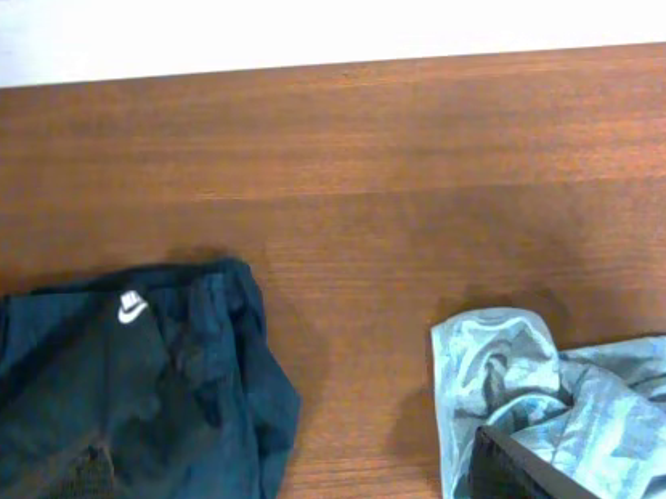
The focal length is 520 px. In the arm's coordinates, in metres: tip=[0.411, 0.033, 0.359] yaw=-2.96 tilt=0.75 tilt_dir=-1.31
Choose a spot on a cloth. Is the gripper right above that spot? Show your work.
Cloth: at (124, 353)
Spot straight below the gripper: (326, 435)
Error right in the image ≈ -0.158 m
Error up in the image ≈ 0.060 m
Image right, in the arm's axes = (cos(yaw), sin(yaw)) = (cos(-2.96), sin(-2.96)) = (-0.984, -0.181)
Image up, in the arm's axes = (-sin(yaw), cos(yaw)) = (0.181, -0.984)
Move = error right · image right + error up · image up = -0.158 · (-0.984, -0.181) + 0.060 · (0.181, -0.984) = (0.166, -0.030) m
New position = tip + move = (0.411, 0.033) + (0.166, -0.030) = (0.577, 0.003) m
Length of the move = √(0.166² + (-0.030)²) = 0.169 m
Lined up (within 0.02 m)? 0.169 ≥ 0.02, so no
